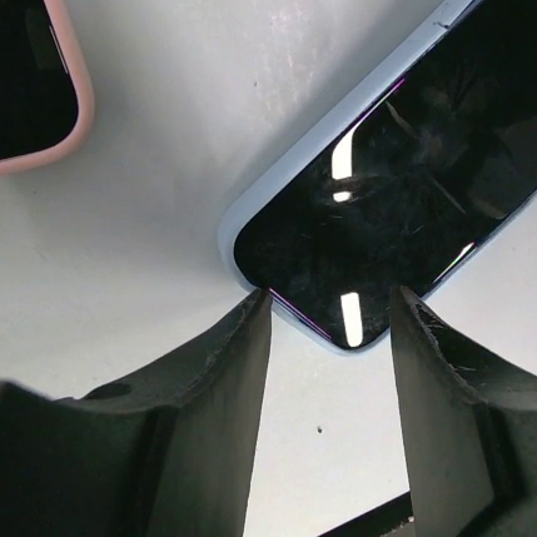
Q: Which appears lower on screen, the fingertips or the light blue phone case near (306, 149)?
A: the fingertips
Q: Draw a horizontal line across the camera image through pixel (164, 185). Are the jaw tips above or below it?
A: below
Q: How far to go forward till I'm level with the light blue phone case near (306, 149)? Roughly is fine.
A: about 0.03 m
